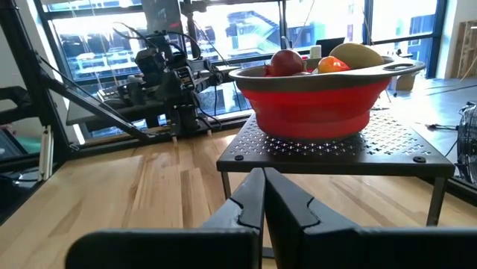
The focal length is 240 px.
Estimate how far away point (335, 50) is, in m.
0.309
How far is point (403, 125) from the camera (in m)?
0.297
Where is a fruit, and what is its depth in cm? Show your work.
Location: (330, 64)
Endpoints: (318, 65), (345, 62)
Apparent size = sqrt((345 - 318)^2 + (65 - 62)^2) = 27 px
Real size ≈ 2.9 cm
Depth = focal length * real size / apparent size = 240 * 2.9 / 27 = 25.8 cm
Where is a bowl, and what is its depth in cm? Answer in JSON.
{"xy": [311, 107], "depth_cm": 23.5}
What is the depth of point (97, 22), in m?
3.189
